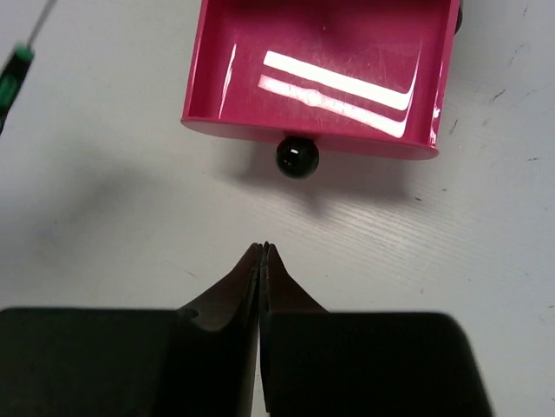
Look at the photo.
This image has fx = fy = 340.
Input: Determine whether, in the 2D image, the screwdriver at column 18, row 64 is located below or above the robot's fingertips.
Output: above
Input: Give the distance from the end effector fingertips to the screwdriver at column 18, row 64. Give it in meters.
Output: 0.19 m
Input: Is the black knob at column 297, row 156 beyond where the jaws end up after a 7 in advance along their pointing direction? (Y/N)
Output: N
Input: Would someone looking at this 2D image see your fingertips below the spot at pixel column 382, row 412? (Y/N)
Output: N
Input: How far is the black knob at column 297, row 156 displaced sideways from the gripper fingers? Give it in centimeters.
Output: right by 2 cm
